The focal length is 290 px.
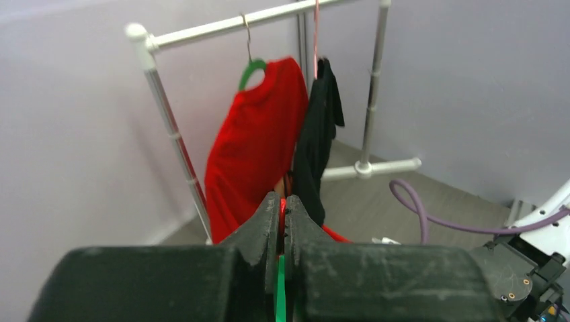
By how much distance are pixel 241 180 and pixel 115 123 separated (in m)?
0.309

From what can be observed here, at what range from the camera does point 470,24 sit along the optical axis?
26.09 inches

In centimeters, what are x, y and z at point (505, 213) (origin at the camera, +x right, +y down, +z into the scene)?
(60.0, 13.8, 77.9)

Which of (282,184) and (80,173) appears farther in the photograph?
(282,184)

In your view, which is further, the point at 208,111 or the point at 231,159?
the point at 208,111

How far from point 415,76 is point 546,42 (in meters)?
0.276

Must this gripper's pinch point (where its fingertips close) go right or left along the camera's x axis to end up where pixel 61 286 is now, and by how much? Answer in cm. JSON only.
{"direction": "left", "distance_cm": 2.2}

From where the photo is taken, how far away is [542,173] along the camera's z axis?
729mm

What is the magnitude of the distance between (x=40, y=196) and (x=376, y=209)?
794 mm

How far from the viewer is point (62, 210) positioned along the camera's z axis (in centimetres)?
60.7

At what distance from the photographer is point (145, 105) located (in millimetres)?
667

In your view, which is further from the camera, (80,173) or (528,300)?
(80,173)

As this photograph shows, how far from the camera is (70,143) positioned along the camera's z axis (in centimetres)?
57.6

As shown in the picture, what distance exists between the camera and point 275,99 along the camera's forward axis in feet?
2.090

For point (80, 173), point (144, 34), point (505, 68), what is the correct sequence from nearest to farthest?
1. point (144, 34)
2. point (80, 173)
3. point (505, 68)

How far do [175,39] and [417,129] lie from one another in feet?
2.410

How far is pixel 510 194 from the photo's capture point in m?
0.808

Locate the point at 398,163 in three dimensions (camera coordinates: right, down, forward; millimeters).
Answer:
(371, 1, 943)

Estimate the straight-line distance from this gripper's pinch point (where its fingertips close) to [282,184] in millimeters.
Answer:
682

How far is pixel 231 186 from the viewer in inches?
21.45

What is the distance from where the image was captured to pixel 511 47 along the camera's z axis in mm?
636

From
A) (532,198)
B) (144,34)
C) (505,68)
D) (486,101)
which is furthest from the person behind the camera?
(532,198)

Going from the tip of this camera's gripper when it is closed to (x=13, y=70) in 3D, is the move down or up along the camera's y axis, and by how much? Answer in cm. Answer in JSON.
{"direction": "up", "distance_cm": 17.1}

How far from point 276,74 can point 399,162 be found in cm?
54.8

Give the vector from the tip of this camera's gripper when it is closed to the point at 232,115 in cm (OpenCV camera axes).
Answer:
(-8.8, -9.9, 35.1)

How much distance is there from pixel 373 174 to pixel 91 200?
775 millimetres

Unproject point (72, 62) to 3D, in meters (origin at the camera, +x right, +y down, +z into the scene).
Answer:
(-0.393, -0.186, 0.533)
